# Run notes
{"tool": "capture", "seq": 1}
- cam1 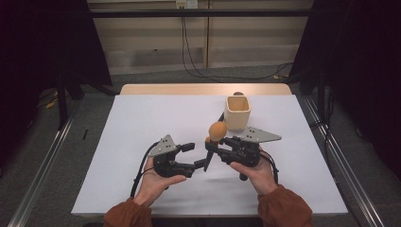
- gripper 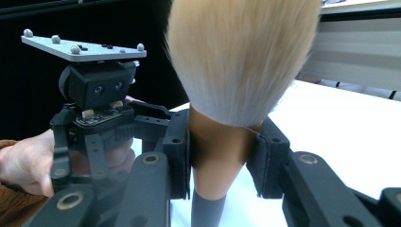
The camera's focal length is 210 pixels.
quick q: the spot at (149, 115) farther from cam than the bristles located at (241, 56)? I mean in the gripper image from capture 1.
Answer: yes
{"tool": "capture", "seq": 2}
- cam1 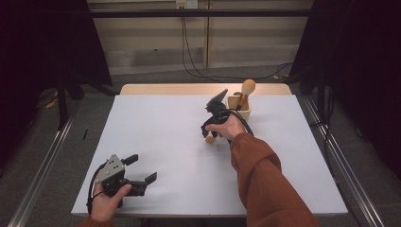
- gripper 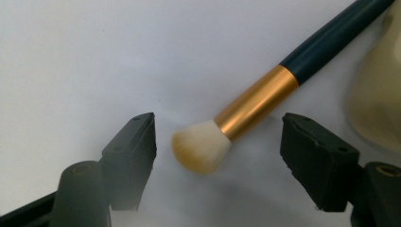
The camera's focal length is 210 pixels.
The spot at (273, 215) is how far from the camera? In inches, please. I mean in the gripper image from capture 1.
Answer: 8.8
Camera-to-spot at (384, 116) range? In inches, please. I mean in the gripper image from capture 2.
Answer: 3.2
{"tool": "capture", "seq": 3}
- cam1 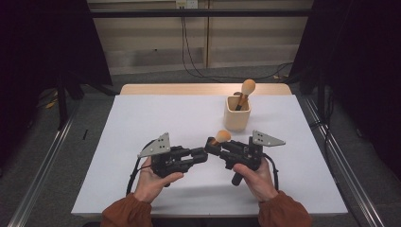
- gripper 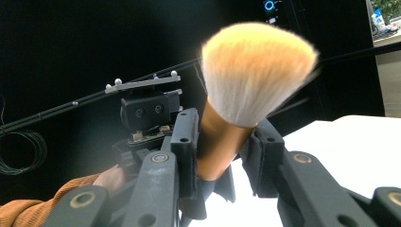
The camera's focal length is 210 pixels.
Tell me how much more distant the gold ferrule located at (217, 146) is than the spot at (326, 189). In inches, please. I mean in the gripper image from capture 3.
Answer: 1.3
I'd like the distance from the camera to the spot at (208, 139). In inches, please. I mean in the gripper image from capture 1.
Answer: 3.3
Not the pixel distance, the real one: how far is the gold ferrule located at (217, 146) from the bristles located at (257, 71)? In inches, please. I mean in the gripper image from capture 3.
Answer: 1.4
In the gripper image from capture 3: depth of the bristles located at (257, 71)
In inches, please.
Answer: 2.6
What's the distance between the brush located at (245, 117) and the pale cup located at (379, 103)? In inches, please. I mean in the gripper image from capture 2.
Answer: 2.2
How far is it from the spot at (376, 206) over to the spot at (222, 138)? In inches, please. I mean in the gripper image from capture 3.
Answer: 2.0
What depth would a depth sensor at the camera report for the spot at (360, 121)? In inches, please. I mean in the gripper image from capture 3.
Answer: 20.6
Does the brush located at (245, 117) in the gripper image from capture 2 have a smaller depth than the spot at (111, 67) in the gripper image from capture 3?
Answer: yes
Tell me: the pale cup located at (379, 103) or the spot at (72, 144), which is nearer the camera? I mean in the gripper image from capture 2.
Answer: pale cup located at (379, 103)
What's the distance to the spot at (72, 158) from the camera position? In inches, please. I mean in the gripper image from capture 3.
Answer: 41.3
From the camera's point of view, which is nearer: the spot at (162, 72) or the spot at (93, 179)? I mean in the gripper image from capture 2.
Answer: spot at (93, 179)
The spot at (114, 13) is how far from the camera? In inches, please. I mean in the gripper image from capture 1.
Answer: 41.9
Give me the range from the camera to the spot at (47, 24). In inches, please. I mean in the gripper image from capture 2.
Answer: 5.6
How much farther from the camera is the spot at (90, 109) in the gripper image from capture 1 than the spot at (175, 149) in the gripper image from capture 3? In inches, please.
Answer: 3.8
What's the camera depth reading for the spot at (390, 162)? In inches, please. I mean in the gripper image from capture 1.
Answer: 10.1
